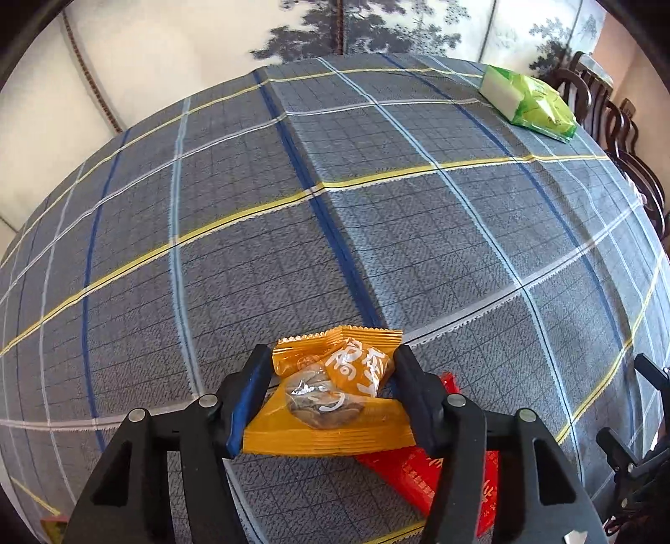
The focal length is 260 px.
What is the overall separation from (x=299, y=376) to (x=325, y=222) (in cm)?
9.8

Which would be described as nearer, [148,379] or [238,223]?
[148,379]

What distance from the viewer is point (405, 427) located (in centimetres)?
7.9

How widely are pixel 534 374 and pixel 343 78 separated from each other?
14.02 inches

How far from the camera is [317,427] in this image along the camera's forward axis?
2.97 inches

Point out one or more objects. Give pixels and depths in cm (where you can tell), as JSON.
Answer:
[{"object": "green pack", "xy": [532, 105]}, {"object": "red snack packet", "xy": [414, 473], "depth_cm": 9.2}, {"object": "orange snack packet", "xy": [335, 393], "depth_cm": 8.1}]

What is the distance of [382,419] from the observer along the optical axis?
7.8 centimetres

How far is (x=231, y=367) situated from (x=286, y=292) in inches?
2.01

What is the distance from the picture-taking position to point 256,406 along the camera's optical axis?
8.2 cm

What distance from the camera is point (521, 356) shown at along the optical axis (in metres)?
0.121

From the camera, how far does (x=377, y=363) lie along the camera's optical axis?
0.299 feet

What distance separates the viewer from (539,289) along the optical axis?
136 mm

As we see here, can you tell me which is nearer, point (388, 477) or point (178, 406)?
point (388, 477)

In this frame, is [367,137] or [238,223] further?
[367,137]

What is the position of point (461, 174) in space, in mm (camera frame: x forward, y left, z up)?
(174, -102, 88)

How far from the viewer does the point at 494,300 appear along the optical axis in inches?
5.30

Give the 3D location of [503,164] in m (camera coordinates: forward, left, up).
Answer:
(0.183, -0.159, 0.113)

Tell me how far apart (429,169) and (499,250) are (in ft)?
0.267
